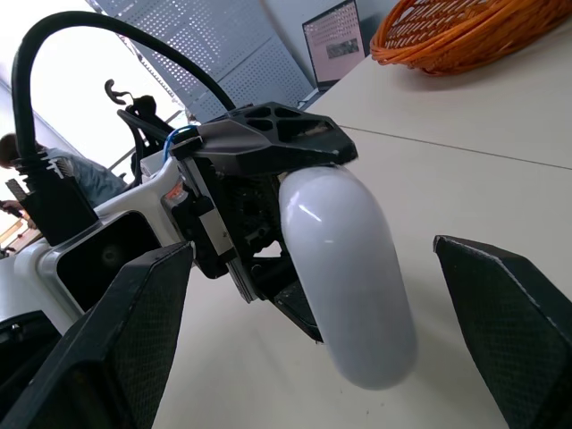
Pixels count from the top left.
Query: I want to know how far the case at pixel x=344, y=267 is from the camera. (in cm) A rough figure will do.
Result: 8 cm
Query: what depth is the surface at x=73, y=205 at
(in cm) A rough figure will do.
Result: 14 cm
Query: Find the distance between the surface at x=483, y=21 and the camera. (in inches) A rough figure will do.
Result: 14 in
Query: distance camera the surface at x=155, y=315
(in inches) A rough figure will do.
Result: 3 in
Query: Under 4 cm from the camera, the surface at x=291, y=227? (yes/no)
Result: No
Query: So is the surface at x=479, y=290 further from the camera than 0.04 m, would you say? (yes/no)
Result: Yes
